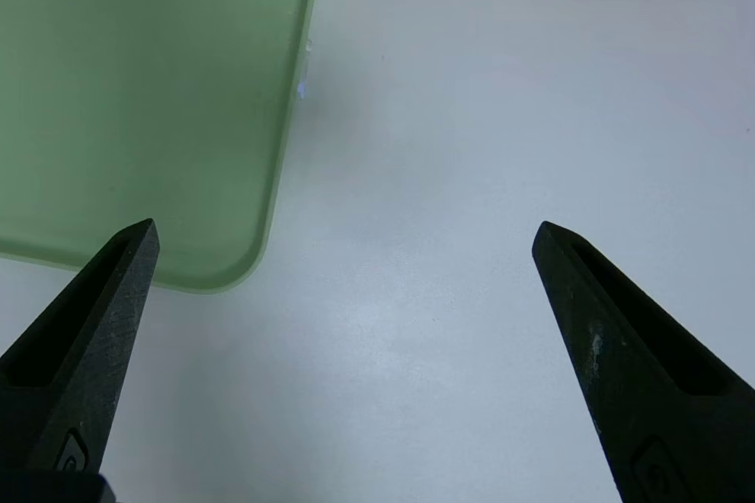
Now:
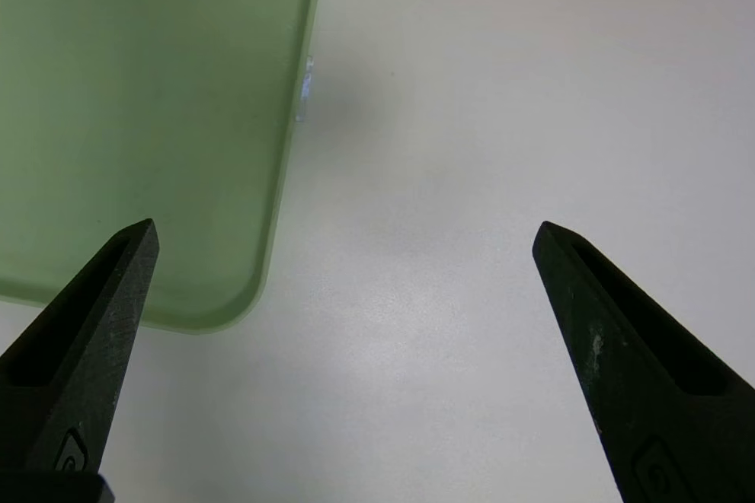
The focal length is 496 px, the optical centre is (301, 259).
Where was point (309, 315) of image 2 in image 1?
[304, 280]
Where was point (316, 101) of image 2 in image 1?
[313, 83]
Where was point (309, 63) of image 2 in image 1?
[308, 49]
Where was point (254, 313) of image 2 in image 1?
[253, 278]
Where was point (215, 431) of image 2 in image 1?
[216, 388]
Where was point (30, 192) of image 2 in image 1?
[49, 161]
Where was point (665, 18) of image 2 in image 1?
[623, 17]
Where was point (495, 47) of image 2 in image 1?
[474, 38]
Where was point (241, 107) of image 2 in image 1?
[246, 87]
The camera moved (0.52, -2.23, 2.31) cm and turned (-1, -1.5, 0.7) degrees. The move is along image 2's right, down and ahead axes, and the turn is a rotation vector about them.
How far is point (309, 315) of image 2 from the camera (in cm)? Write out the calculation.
Same point in image 1: (304, 280)
Lens distortion: small
Without the rotation = (304, 280) rotated by (1, 1.5, -0.7) degrees = (317, 271)
Disparity in y = 271 - 315 = -44 px
Pixels from centre = 271 - 259 = 12 px
Depth = (focal length * move down - pixels from centre * move ahead) / disparity = (496 * (-2.23) - 12 * 2.31) / (-44) = (-1106.08 - 27.72) / (-44) = -1133.8 / (-44) = 25.8 cm
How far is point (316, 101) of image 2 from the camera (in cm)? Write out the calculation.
Same point in image 1: (313, 83)
Lens distortion: small
Without the rotation = (313, 83) rotated by (1, 1.5, -0.7) degrees = (324, 73)
Disparity in y = 73 - 101 = -28 px
Pixels from centre = 73 - 259 = -186 px
Depth = (focal length * move down - pixels from centre * move ahead) / disparity = (496 * (-2.23) - (-186) * 2.31) / (-28) = (-1106.08 - (-429.66)) / (-28) = -676.42 / (-28) = 24.2 cm
